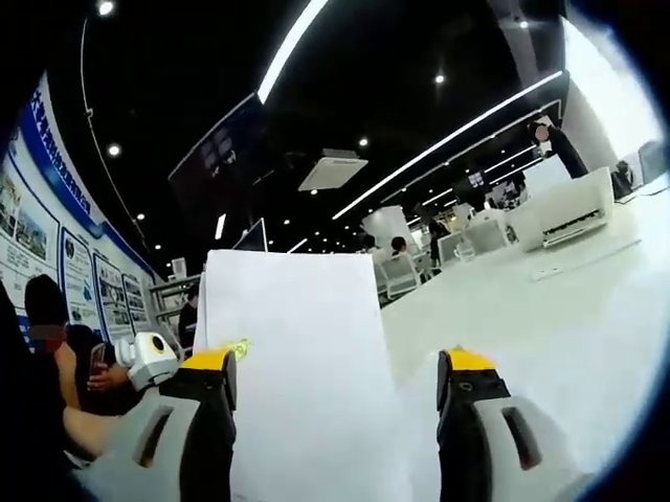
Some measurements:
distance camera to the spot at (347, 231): 223.0in
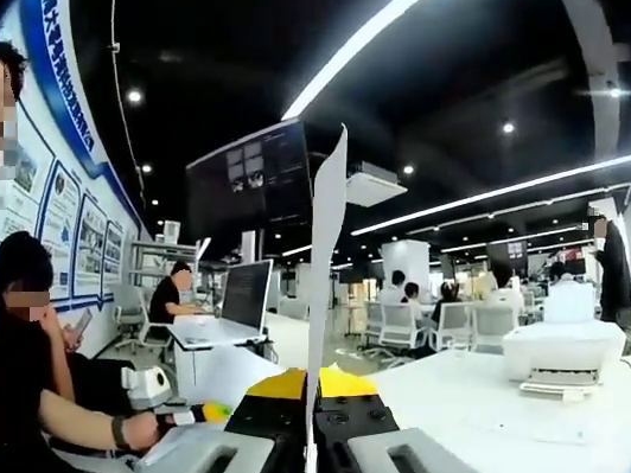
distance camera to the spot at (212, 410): 11.4in
